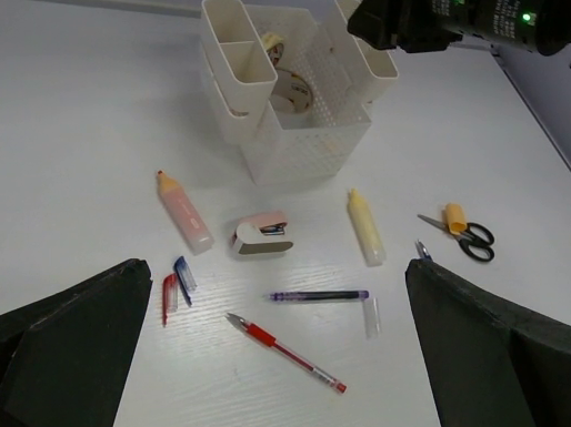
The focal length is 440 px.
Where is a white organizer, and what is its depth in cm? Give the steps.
Pixel: (284, 149)
Edge pixels: (206, 91), (384, 90)
Apparent size = sqrt((384 - 206)^2 + (91 - 90)^2) = 178 px
Actual size: about 20.2 cm
Depth = focal length * actual size / apparent size = 440 * 20.2 / 178 = 49.9 cm
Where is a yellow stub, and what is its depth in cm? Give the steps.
Pixel: (454, 217)
Edge pixels: (450, 203), (459, 232)
Apparent size = sqrt((459 - 450)^2 + (232 - 203)^2) = 30 px
Actual size: about 4.2 cm
Depth = focal length * actual size / apparent size = 440 * 4.2 / 30 = 61.6 cm
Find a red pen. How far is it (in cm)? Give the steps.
Pixel: (252, 329)
Edge pixels: (227, 314), (346, 390)
Apparent size = sqrt((346 - 227)^2 + (390 - 314)^2) = 141 px
Actual size: about 13.7 cm
Depth = focal length * actual size / apparent size = 440 * 13.7 / 141 = 42.8 cm
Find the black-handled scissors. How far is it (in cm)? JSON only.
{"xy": [477, 240], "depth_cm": 59.0}
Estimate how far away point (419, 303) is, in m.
0.142
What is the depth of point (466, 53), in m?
0.857
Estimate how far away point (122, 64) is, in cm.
54.4
